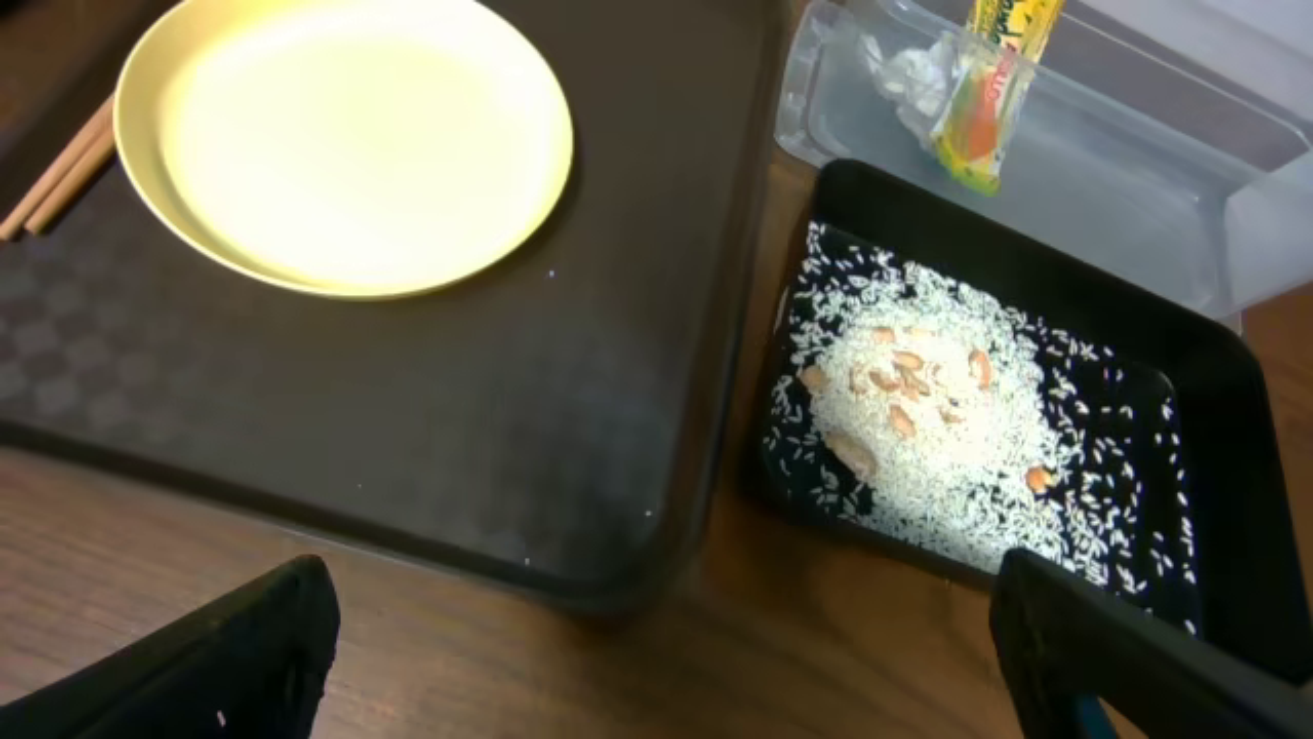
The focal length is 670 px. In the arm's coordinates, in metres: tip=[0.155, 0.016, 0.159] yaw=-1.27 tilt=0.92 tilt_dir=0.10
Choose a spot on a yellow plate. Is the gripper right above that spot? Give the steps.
Yellow plate: at (343, 132)
Spot straight below the gripper: (529, 662)
Gap right in the image ~ -0.107 m
Gap up in the image ~ 0.224 m
Image right, in the arm's axes = (cos(yaw), sin(yaw)) = (cos(-1.27), sin(-1.27)) = (0.296, -0.955)
Image up, in the arm's axes = (-sin(yaw), cos(yaw)) = (0.955, 0.296)
Move = gap right * image right + gap up * image up = -0.107 * (0.296, -0.955) + 0.224 * (0.955, 0.296) = (0.182, 0.168) m
New position = tip + move = (0.155, 0.016) + (0.182, 0.168) = (0.337, 0.184) m
Length of the move = sqrt(0.182**2 + 0.168**2) = 0.248 m
Lined up (within 0.02 m)? 0.248 >= 0.02, so no
